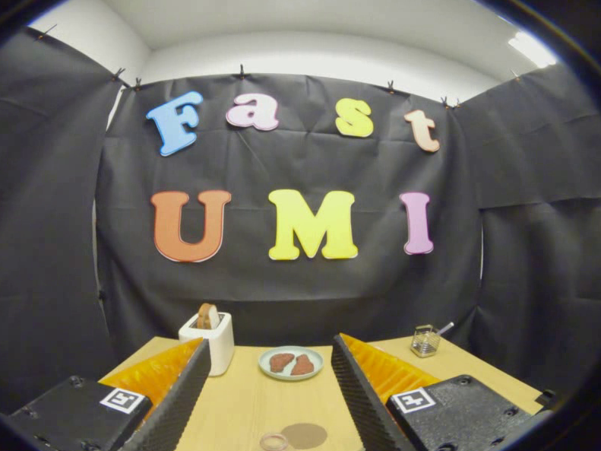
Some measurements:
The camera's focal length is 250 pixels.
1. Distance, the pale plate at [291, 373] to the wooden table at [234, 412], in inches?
8.4 in
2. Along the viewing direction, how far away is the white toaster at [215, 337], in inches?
21.2 in
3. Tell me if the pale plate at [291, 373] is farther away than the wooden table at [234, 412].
yes
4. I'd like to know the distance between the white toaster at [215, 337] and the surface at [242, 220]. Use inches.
18.8 in
